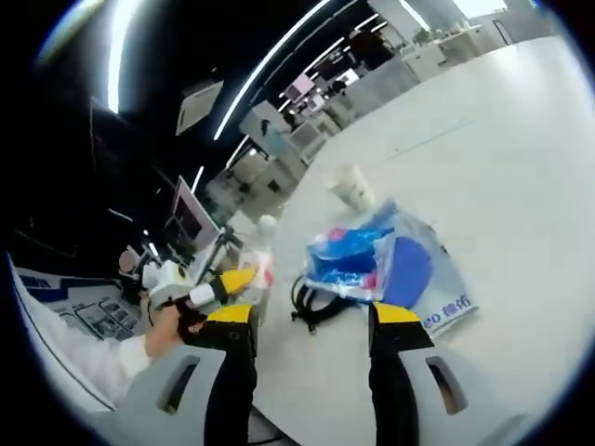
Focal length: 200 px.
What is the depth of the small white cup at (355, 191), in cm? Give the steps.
True size ≈ 6.0 cm
Edges: (345, 204), (366, 180)
Size in the image = sqrt((366 - 345)^2 + (204 - 180)^2) = 32 px
Distance = focal length * true size / size in the image = 200 * 6.0 / 32 = 37.5 cm
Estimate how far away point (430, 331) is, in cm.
12.7
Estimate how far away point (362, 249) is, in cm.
23.4
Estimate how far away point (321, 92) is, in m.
3.095
